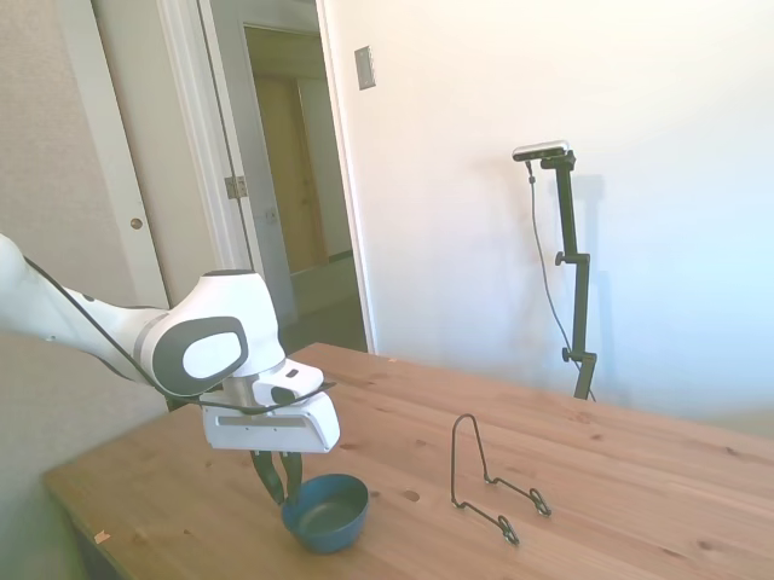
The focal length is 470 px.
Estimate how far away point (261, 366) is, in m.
0.60
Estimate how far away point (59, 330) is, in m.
0.53
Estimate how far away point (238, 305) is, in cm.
57.8
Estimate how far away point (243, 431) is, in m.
0.66
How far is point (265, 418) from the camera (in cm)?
64.1
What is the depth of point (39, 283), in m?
0.49
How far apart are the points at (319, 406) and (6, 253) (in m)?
0.36
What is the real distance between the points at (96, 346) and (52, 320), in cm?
5.9
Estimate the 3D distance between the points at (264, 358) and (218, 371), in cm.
7.4
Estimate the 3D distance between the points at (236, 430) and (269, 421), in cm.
5.8
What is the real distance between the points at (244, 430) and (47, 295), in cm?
29.2
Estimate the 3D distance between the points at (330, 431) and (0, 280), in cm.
38.8
